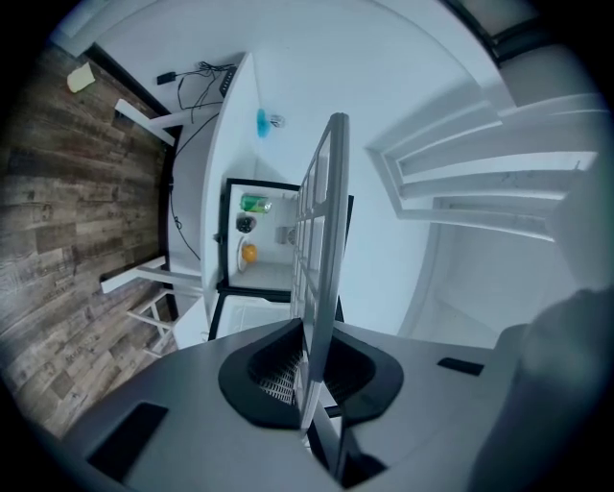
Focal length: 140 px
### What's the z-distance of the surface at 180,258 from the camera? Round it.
The surface at 180,258 appears at a camera distance of 90 centimetres.

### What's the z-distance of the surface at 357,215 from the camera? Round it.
The surface at 357,215 appears at a camera distance of 108 centimetres.

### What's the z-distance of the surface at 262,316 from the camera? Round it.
The surface at 262,316 appears at a camera distance of 45 centimetres.

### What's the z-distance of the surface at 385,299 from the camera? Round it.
The surface at 385,299 appears at a camera distance of 130 centimetres.

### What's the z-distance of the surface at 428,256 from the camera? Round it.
The surface at 428,256 appears at a camera distance of 134 centimetres.

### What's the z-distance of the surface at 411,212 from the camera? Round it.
The surface at 411,212 appears at a camera distance of 103 centimetres.

